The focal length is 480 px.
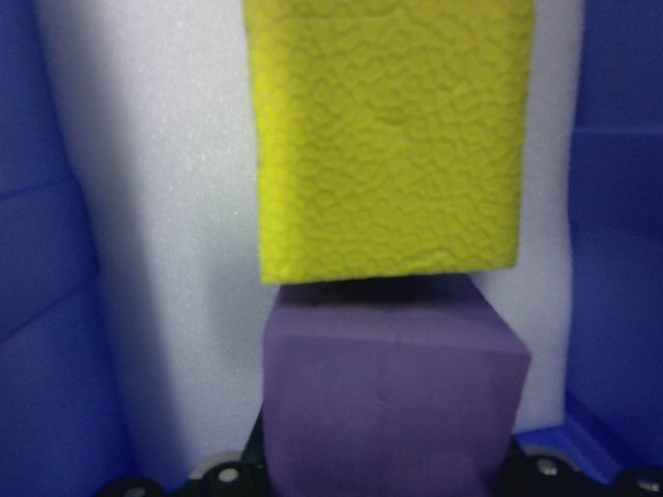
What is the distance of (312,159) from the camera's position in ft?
0.330

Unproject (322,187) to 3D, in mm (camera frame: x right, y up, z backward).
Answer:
(-3, 13, -102)

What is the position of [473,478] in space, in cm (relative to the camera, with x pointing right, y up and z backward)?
(3.2, -5.3, -11.1)

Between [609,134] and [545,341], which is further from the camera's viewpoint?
[545,341]

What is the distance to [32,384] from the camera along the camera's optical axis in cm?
12.4

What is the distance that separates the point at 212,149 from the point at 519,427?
0.160 metres

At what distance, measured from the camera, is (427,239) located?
0.107 meters

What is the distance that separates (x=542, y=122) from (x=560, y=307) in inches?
2.74

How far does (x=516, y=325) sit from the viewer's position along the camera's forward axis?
0.183 m

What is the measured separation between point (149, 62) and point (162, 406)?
11.9 centimetres

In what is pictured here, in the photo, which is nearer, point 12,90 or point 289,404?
point 289,404

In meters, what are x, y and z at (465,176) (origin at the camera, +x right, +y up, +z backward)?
(0.028, 0.016, -0.104)

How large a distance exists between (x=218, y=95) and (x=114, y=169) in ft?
0.134

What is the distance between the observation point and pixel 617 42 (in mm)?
144

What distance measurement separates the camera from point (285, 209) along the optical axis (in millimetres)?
103

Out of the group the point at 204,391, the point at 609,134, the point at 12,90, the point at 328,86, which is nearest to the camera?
the point at 328,86

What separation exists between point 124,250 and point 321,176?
91 millimetres

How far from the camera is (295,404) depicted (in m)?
0.105

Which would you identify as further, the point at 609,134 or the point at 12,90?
the point at 609,134

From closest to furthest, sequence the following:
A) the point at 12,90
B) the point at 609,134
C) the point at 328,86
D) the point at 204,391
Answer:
the point at 328,86 < the point at 12,90 < the point at 609,134 < the point at 204,391

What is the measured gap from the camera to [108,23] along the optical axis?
14.3 cm

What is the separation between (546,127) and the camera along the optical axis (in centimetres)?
16.4

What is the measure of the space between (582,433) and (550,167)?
0.339 feet
